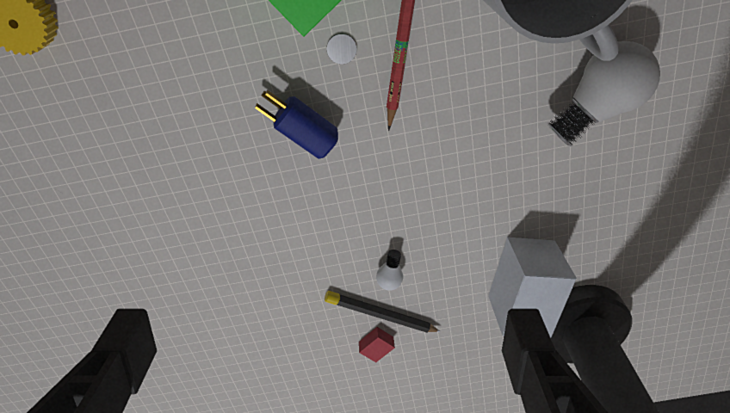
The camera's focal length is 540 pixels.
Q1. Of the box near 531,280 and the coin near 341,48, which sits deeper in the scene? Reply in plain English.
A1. The farther one is the box.

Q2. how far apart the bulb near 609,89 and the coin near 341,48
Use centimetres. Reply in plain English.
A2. About 18.4 centimetres, straight-line.

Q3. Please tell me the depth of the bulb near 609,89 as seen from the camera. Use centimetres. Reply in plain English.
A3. That's 35.8 centimetres.

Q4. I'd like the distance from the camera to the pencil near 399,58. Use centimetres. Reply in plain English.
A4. The camera is 37.5 centimetres from the pencil near 399,58.

